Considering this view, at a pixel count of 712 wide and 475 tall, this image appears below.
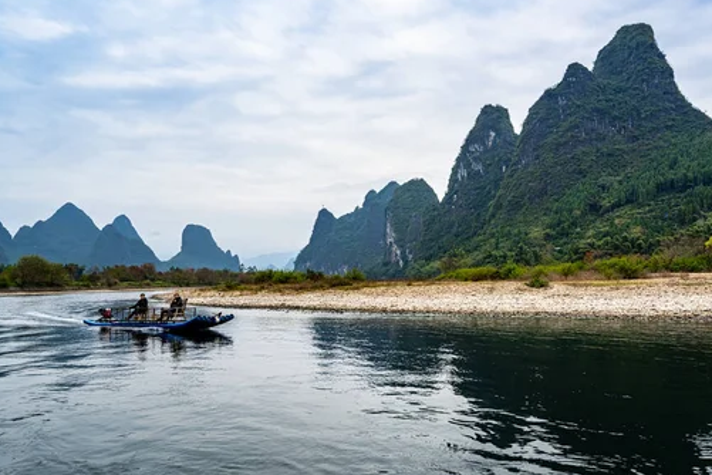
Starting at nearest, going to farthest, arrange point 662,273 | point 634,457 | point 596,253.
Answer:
point 634,457 → point 662,273 → point 596,253

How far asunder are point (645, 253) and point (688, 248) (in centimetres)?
777

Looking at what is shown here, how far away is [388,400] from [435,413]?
1.92 metres

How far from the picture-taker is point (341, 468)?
9.79m

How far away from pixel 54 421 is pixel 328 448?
792cm

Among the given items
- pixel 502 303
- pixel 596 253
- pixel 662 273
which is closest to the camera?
pixel 502 303

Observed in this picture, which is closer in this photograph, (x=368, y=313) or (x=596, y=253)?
(x=368, y=313)

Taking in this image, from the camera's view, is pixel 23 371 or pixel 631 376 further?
pixel 23 371

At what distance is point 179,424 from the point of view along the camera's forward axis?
12986 mm

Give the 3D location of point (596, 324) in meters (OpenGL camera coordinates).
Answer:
(15.14, -5.52, -30.49)

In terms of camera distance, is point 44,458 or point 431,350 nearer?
point 44,458

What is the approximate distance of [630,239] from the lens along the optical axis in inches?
3053

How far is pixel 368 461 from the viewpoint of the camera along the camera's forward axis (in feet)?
33.4

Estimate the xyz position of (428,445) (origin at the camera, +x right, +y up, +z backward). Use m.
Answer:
(1.64, -4.71, -11.02)

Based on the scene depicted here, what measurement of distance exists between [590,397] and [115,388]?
15.7m

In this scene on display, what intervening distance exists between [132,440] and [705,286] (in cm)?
4331

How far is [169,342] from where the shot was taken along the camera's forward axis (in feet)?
101

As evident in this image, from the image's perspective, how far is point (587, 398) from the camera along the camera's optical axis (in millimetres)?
14329

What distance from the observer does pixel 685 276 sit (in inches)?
1785

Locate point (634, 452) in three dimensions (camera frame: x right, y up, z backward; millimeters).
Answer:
(5815, -4498, -10062)

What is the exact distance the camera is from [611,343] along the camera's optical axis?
23.5m

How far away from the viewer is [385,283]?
6269 centimetres

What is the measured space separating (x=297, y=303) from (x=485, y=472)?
45.5 metres
